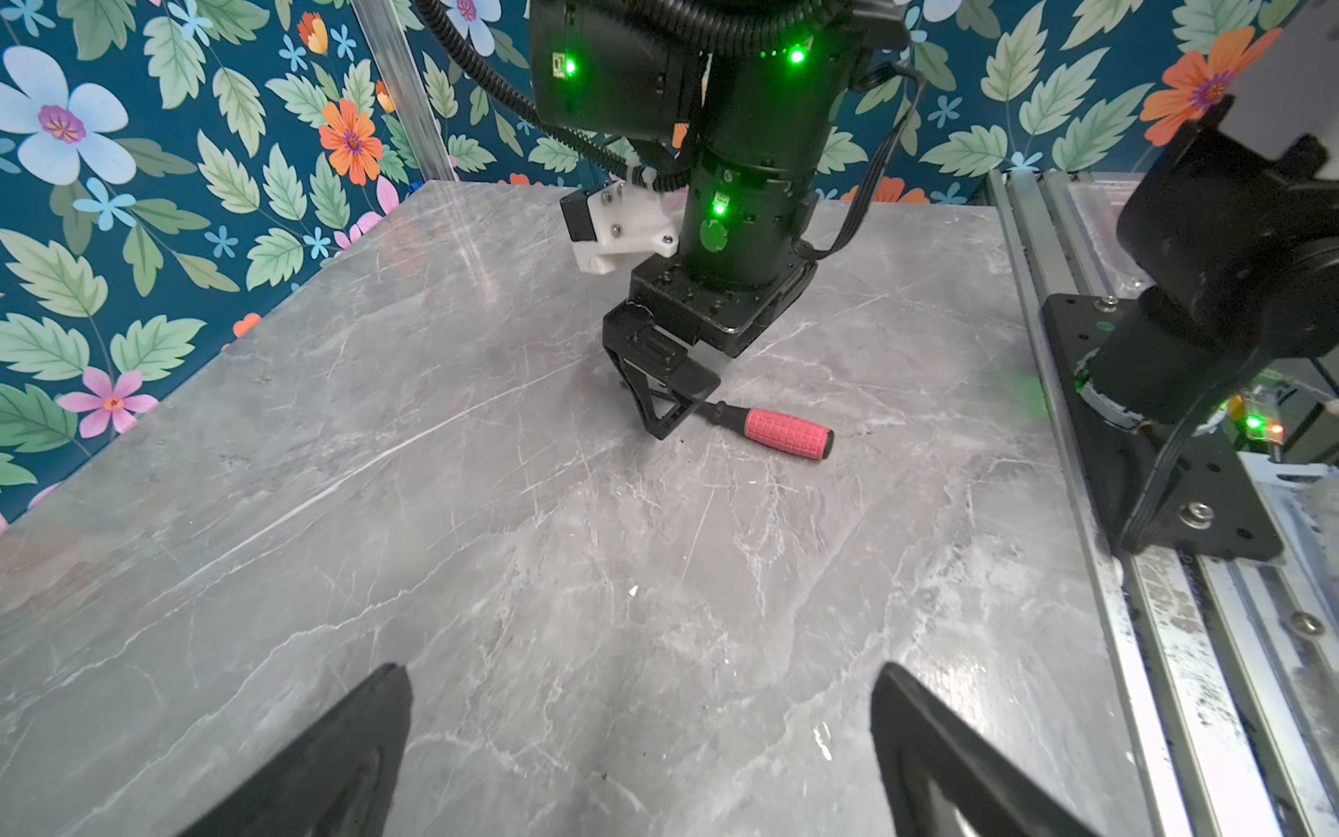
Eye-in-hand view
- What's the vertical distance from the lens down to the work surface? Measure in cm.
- ~25.7 cm
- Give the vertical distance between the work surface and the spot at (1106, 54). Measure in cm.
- ~9.9 cm
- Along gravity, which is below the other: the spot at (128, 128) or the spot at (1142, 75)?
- the spot at (1142, 75)
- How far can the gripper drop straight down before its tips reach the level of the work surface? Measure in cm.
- ~15.4 cm
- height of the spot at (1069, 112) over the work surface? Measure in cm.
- ~5.6 cm
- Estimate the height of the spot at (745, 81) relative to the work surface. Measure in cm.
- ~20.1 cm
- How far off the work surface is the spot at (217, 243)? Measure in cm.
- ~7.0 cm
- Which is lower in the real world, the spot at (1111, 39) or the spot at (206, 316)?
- the spot at (206, 316)
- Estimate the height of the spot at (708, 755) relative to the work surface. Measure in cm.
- ~0.0 cm
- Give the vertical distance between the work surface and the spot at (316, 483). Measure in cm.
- ~0.0 cm
